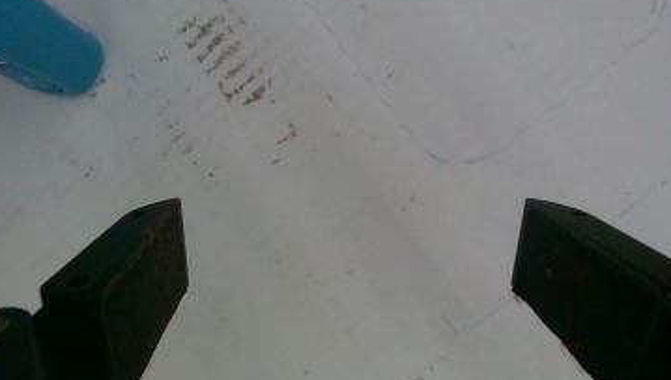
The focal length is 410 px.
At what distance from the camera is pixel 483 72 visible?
28.3 centimetres

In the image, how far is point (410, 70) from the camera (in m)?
0.285

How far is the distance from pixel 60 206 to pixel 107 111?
0.077 metres

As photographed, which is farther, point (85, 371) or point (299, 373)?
point (299, 373)

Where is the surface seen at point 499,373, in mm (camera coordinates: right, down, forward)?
(105, 117, 264)

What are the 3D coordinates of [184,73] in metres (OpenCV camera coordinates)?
(-0.110, -0.084, 0.289)

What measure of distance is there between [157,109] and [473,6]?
234 mm

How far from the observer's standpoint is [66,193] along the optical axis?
283 mm

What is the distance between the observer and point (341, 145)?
0.281 meters

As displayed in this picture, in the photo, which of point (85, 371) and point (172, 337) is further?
point (172, 337)

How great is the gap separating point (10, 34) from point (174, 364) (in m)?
0.227

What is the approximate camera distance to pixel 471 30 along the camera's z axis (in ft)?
0.938

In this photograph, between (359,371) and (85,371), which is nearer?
(85,371)

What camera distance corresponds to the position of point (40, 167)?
286 millimetres

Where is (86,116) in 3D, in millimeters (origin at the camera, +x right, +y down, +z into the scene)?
(-183, -54, 288)

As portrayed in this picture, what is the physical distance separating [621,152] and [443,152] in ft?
0.373

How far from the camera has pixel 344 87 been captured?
0.285 metres

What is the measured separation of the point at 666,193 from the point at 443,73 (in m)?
0.161

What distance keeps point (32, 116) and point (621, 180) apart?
415 mm

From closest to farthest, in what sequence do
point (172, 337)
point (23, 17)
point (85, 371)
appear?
point (85, 371) → point (23, 17) → point (172, 337)

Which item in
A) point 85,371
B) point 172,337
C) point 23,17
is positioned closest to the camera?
point 85,371

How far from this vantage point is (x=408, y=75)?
0.284 meters

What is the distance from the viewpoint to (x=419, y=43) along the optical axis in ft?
0.939
